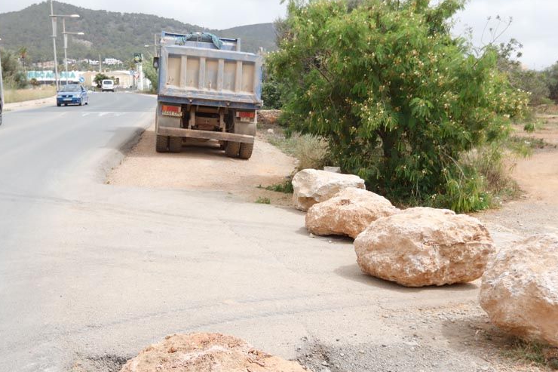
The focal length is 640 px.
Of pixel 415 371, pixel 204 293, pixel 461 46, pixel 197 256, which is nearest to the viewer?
pixel 415 371

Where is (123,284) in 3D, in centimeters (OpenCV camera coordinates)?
(-137, 87, 562)

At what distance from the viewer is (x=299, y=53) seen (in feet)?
39.1

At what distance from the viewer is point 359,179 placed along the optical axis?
998 cm

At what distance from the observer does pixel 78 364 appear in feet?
13.1

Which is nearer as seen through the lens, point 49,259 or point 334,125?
point 49,259

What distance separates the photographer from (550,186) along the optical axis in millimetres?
14073

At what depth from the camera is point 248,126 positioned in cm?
1683

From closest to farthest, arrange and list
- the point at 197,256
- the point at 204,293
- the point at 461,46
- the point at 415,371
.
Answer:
the point at 415,371
the point at 204,293
the point at 197,256
the point at 461,46

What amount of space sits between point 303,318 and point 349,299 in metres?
0.72

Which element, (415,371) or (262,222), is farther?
(262,222)

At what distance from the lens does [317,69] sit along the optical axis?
11.8 metres

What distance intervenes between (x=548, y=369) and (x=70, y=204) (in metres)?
7.08

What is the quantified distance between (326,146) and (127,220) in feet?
19.0

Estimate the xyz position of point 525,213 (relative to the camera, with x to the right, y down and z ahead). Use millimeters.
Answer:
(4228, 480, 11046)

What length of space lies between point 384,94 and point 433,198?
195 cm

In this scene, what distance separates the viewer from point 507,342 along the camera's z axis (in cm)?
465

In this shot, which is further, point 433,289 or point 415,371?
point 433,289

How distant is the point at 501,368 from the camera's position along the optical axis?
4252 millimetres

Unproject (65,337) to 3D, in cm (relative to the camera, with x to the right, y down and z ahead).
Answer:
(-147, 104, 438)

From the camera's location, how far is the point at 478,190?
11077 mm

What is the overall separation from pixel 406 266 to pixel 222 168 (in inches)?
377

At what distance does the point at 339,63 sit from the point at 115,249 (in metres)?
5.44
